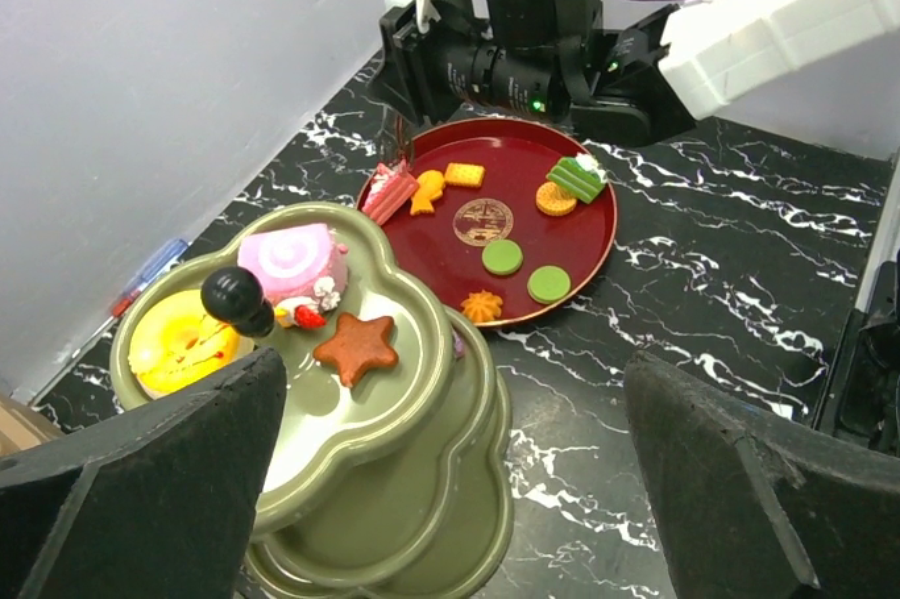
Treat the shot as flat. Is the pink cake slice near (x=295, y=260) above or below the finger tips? Above
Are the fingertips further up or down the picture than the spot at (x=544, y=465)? Up
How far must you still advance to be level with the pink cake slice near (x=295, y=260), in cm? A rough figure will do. Roughly 14 cm
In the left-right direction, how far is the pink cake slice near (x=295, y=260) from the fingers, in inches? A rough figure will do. Left by 4 in
